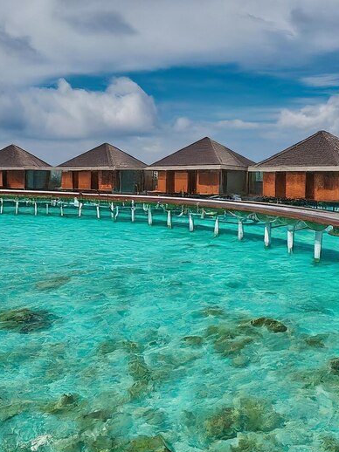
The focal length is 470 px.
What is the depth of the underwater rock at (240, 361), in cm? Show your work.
Edge pixels: (230, 361), (248, 361)
True size ≈ 34.5 cm
Size in the image = 248 - 230 = 18 px
Depth = focal length × true size / size in the image = 470 × 34.5 / 18 = 900.8 cm
